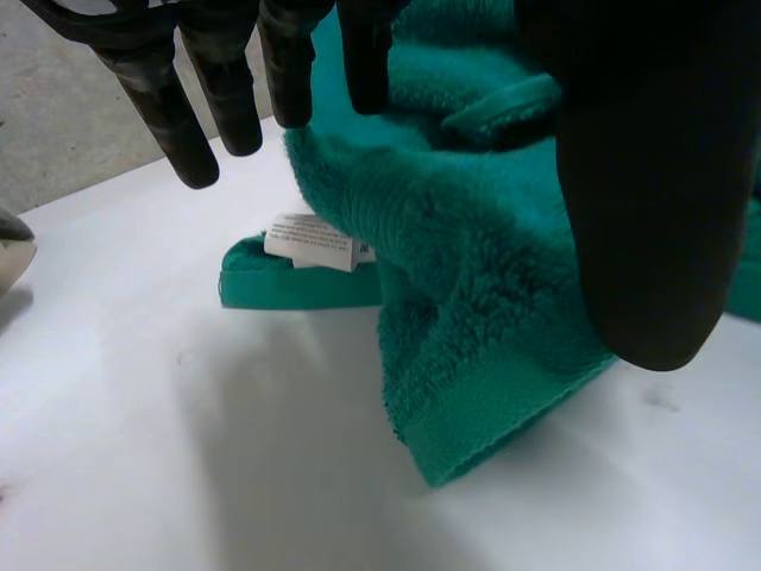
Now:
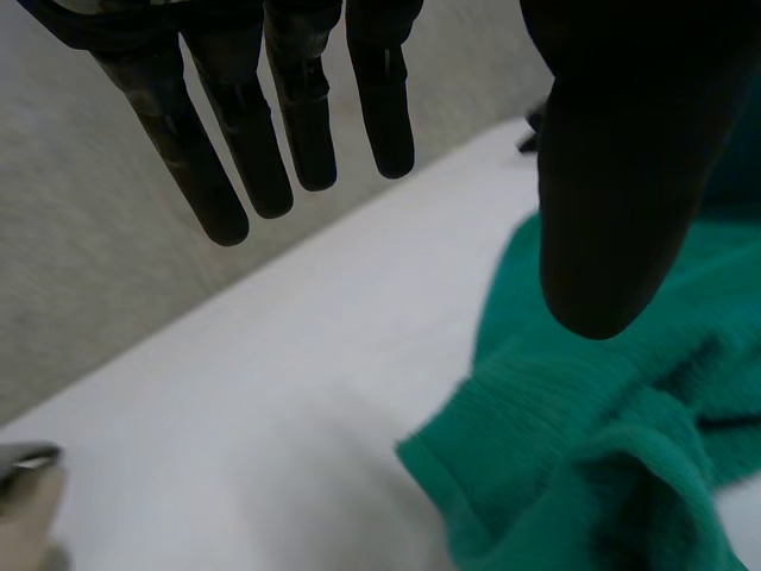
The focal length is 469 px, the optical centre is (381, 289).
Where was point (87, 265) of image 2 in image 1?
[59, 71]
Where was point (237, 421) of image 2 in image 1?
[197, 210]
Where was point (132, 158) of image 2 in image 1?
out of view
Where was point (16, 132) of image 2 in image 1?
out of view
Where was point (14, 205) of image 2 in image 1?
out of view
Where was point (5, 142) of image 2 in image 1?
out of view
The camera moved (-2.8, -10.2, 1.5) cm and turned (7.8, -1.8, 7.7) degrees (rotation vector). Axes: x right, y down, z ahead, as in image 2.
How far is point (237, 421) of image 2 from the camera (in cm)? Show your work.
In image 1: (197, 210)
Lens distortion: small
Corrected for the turn = (197, 210) rotated by (-7.8, 1.8, -7.7) degrees = (211, 299)
Shift in y = 299 − 421 = -122 px
Pixels from centre = 299 − 289 = 10 px
Depth = (focal length × move down − pixels from centre × move ahead) ÷ shift = (469 × (-10.2) − 10 × 1.5) ÷ (-122) = (-4783.8 − 15) ÷ (-122) = -4798.8 ÷ (-122) = 39.3 cm
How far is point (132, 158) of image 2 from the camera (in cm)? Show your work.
In image 1: out of view, so can't triangulate
Depth by eye ≈ 59.2 cm
